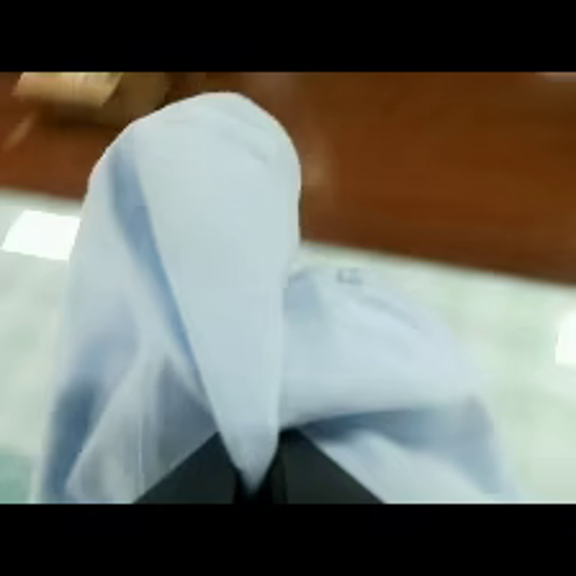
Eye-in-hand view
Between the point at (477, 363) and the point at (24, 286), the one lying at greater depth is the point at (24, 286).
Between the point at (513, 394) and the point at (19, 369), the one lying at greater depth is the point at (19, 369).
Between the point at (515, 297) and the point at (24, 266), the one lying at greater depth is the point at (24, 266).
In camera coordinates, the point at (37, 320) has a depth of 73.7 cm.
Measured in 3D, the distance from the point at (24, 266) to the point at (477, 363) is 58.2 cm.
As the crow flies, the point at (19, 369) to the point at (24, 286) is 12.9 cm.
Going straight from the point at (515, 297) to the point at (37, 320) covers 56.3 cm.
